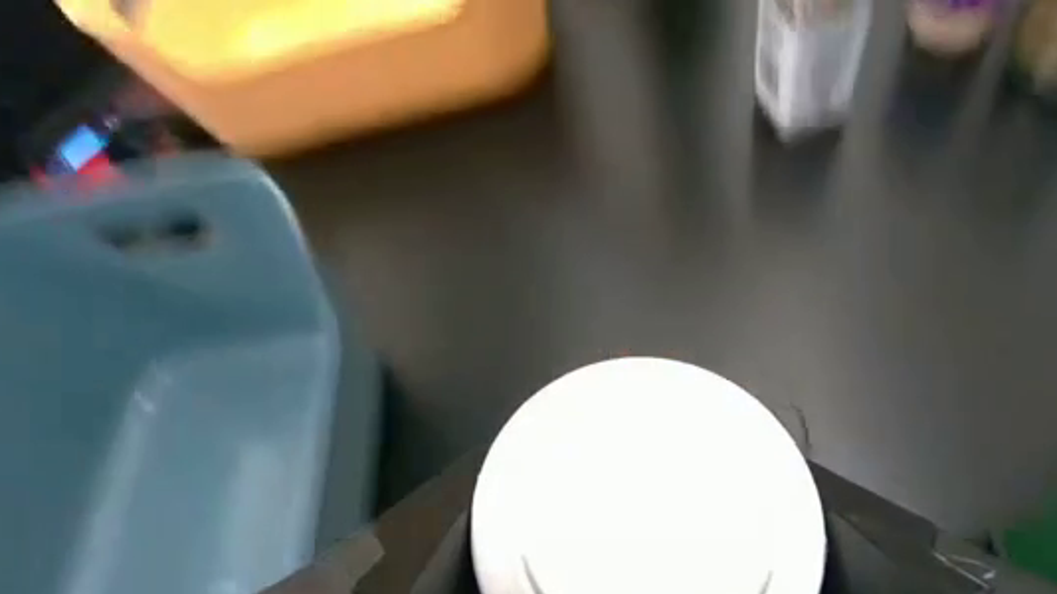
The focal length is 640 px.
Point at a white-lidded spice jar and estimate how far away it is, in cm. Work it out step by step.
Position in the image: (650, 525)
Opposite edges: (472, 534), (824, 534)
Size in pixels = 824 - 472 = 352 px
Real size: about 4.3 cm
Distance from the camera = focal length * real size / size in pixels = 640 * 4.3 / 352 = 7.8 cm
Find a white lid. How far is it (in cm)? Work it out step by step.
Position in the image: (499, 545)
Opposite edges: (472, 534), (824, 534)
Size in pixels = 824 - 472 = 352 px
Real size: about 4.3 cm
Distance from the camera = focal length * real size / size in pixels = 640 * 4.3 / 352 = 7.8 cm
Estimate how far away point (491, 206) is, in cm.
39.3
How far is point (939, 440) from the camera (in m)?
0.280
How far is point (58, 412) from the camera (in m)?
0.312
